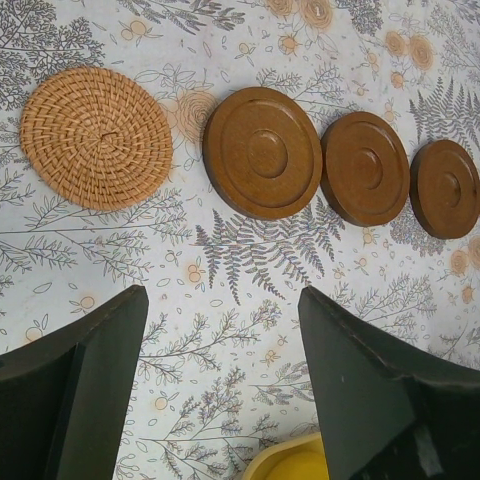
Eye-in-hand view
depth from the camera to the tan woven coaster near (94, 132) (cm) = 26.1
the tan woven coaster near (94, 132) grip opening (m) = 0.098
